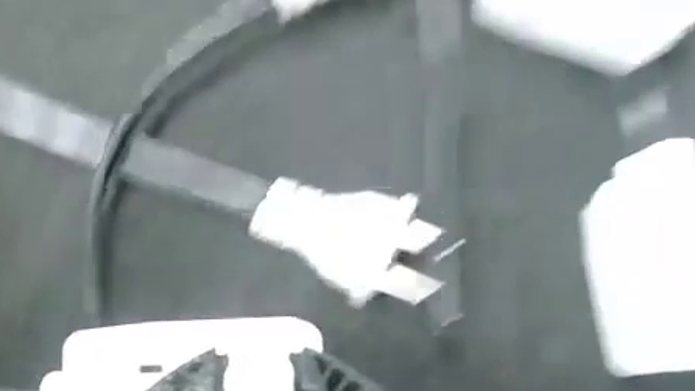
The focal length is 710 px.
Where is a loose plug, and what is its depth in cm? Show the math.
Position in the image: (348, 234)
Opposite edges: (249, 232), (413, 253)
Size in pixels = sqrt((413 - 249)^2 + (253 - 232)^2) = 165 px
Physical size: about 4.7 cm
Distance from the camera = focal length * physical size / size in pixels = 710 * 4.7 / 165 = 20.2 cm
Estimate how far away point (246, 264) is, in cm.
20.2
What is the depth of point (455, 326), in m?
0.195
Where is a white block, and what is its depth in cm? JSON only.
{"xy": [112, 382], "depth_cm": 14.5}
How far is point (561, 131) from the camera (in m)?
0.205
